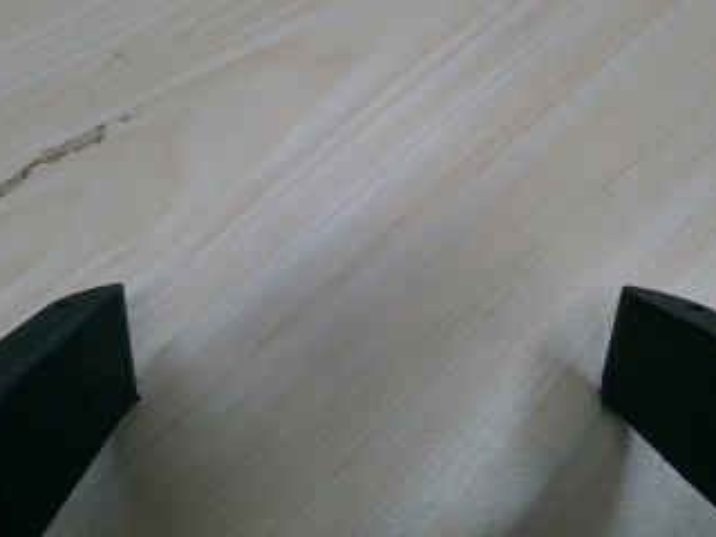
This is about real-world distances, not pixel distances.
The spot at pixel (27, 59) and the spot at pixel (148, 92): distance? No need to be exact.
40 mm
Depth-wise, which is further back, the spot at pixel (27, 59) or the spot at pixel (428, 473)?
the spot at pixel (27, 59)
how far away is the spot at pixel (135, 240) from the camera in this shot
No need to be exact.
111 mm
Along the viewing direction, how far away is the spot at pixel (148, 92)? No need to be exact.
131 mm
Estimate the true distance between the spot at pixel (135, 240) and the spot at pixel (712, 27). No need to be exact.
180 mm
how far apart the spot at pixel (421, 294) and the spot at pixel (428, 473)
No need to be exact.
37 mm
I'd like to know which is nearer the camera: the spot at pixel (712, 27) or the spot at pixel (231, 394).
the spot at pixel (231, 394)
